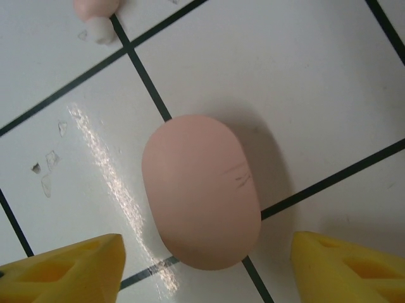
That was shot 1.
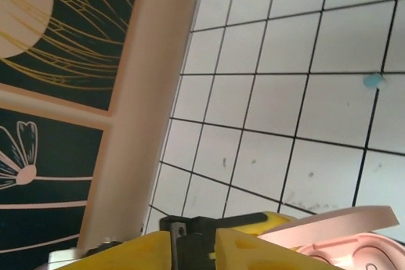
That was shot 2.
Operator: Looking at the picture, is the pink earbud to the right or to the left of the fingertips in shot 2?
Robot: Right.
